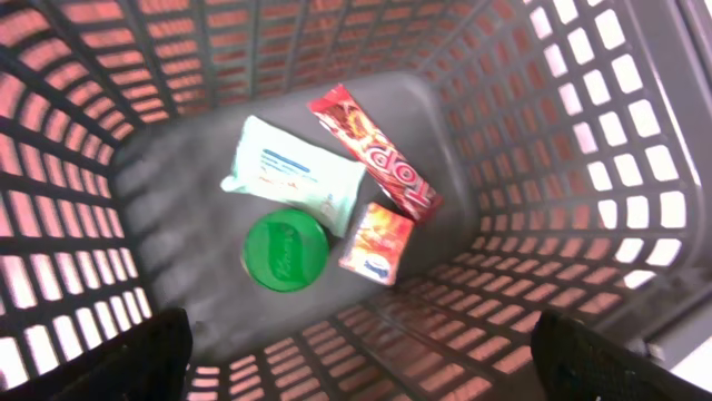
the red-orange snack bar @ x=339, y=113 lateral position vs fingertips (m): left 0.021
TCP approach distance the orange snack packet @ x=376, y=245 (m): 0.243
the red-orange snack bar @ x=339, y=113 ahead of fingertips along the approach axis (m): 0.330
lateral correction for the orange snack packet @ x=376, y=245 (m): right 0.019
